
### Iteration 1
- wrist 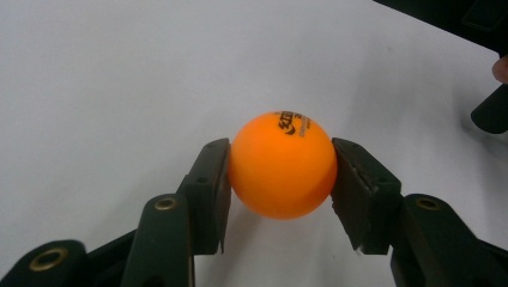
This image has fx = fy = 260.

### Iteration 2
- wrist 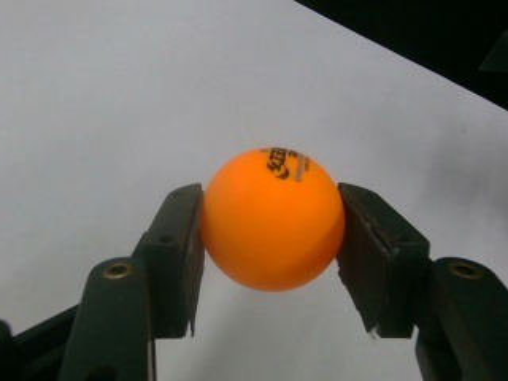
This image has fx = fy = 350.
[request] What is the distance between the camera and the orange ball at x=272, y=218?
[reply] 70 mm
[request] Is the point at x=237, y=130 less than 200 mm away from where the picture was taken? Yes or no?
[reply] no
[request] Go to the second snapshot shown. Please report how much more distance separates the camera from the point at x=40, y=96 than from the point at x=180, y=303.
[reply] 154 mm
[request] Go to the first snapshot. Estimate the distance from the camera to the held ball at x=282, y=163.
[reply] 69 mm
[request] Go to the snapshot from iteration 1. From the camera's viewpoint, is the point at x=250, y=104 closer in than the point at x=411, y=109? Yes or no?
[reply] yes
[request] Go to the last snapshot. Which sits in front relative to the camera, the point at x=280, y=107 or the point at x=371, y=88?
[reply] the point at x=280, y=107
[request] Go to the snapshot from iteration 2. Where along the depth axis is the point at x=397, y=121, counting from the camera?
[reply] 319 mm
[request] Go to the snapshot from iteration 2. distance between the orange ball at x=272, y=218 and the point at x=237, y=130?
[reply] 192 mm
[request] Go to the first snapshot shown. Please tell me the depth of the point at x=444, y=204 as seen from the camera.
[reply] 64 mm
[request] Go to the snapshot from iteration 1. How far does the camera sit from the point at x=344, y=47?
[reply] 238 mm
